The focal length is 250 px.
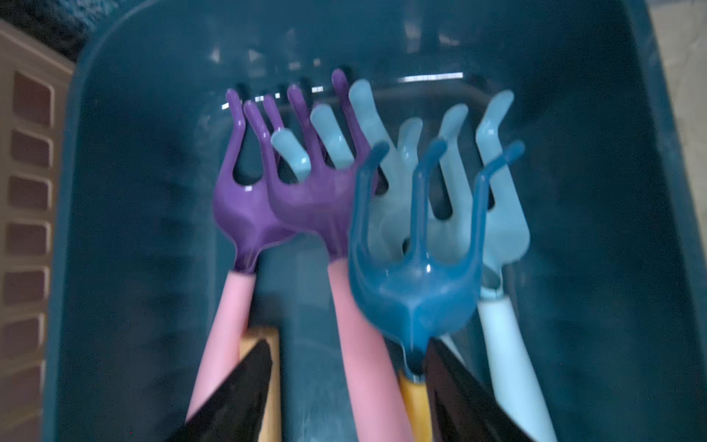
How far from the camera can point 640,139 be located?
94 millimetres

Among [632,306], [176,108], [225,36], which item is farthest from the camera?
[176,108]

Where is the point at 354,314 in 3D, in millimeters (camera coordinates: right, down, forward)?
(2, 42, 118)

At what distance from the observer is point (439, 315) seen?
0.103m

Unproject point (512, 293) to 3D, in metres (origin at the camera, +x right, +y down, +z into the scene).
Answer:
(0.096, 0.040, 0.146)

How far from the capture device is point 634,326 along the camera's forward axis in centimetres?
10.0

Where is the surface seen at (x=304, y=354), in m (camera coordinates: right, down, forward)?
(-0.029, 0.080, 0.158)

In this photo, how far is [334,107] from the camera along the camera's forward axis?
0.533ft

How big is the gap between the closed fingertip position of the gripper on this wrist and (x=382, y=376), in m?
0.027

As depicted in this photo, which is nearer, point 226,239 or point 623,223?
point 623,223

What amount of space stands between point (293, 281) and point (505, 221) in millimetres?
133

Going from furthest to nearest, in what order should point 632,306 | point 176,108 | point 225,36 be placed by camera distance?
point 176,108, point 225,36, point 632,306

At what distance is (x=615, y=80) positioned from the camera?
10.1cm

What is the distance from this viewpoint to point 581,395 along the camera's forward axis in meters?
0.124

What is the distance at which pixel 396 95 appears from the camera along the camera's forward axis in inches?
6.31

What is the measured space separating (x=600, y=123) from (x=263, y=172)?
0.177 m

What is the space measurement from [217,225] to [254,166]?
0.147 ft

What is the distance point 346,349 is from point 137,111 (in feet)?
0.527

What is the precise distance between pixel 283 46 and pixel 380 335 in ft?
0.497

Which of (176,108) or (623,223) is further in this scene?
(176,108)

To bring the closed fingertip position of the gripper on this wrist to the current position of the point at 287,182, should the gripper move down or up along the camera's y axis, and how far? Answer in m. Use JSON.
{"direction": "up", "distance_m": 0.073}

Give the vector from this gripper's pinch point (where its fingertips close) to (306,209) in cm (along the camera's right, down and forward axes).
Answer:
(-2.6, -5.7, 5.2)

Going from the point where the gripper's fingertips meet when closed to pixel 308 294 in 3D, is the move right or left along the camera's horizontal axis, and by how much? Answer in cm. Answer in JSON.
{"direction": "left", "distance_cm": 2.7}

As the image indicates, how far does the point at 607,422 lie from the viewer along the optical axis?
0.112m

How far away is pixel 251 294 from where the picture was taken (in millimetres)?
152

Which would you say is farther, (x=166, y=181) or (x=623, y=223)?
(x=166, y=181)
